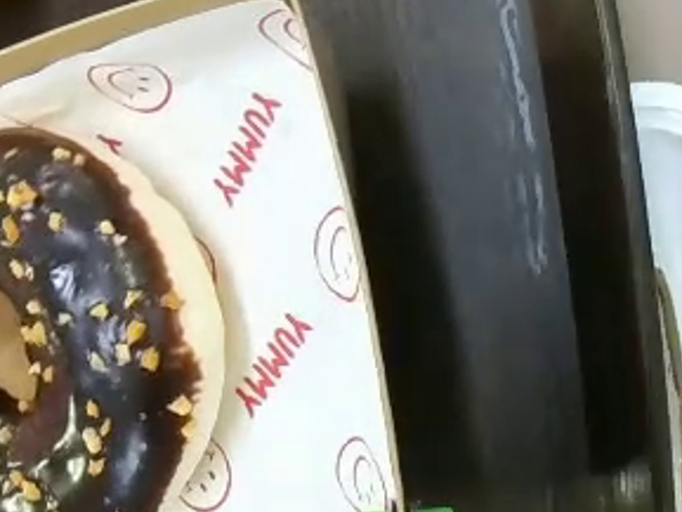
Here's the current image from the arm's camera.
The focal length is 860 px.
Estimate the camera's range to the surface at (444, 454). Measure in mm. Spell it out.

one hundred seventy-seven millimetres

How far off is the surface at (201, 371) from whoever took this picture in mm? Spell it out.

one hundred fifty-seven millimetres

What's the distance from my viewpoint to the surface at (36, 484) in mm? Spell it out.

one hundred sixty-four millimetres

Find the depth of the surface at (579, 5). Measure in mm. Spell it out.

one hundred fifty-two millimetres

